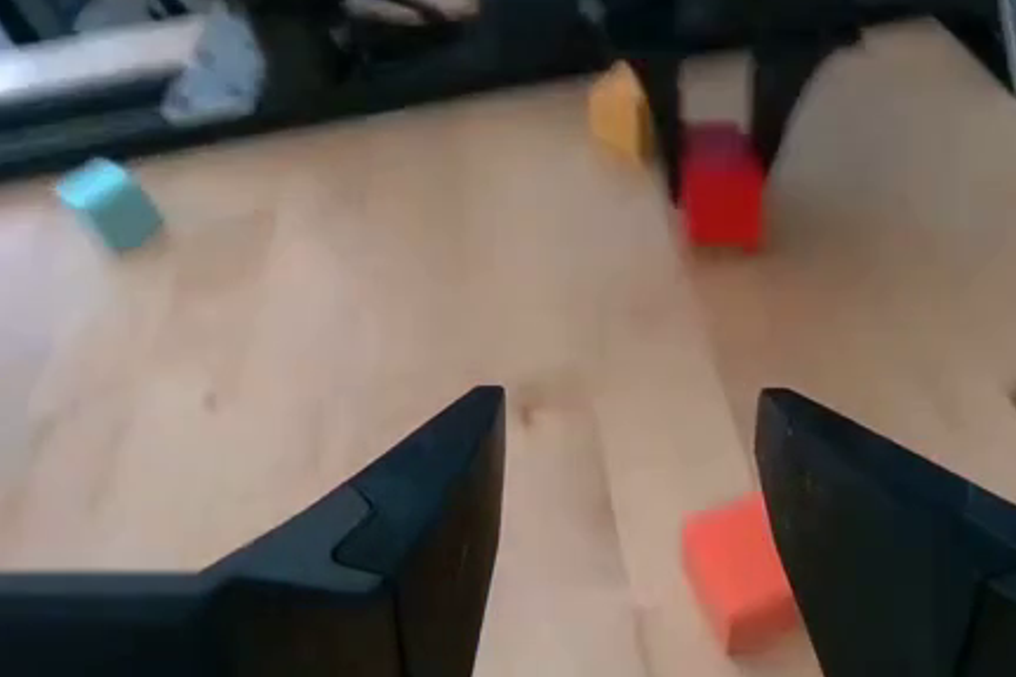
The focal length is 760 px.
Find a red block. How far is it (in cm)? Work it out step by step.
Location: (720, 163)
Endpoints: (722, 123), (722, 245)
Apparent size = 245 - 123 = 122 px
True size ≈ 5.2 cm
Distance = focal length × true size / apparent size = 760 × 5.2 / 122 = 32.4 cm
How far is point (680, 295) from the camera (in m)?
0.31
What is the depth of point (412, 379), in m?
0.30
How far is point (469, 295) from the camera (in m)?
0.33
